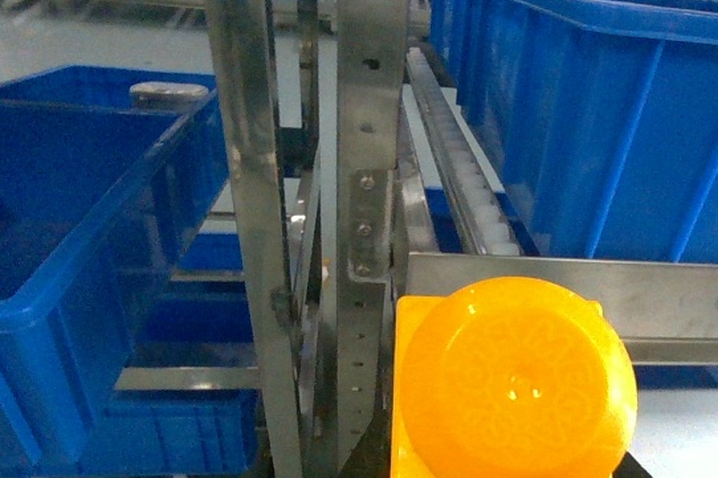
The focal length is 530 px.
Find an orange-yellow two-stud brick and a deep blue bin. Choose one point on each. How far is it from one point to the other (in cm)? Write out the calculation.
Orange-yellow two-stud brick: pixel (515, 395), depth ~ 6.4 cm
Deep blue bin: pixel (73, 248), depth ~ 40.9 cm
Gap across the image ~ 29.1 cm
Depth gap = 40.9 - 6.4 = 34.5 cm
Straight-line distance = sqrt(gap across the image**2 + depth gap**2) = sqrt(29.1**2 + 34.5**2) = 45.1 cm
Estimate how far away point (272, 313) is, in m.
0.529
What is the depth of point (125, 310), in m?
0.524
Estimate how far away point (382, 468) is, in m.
0.071
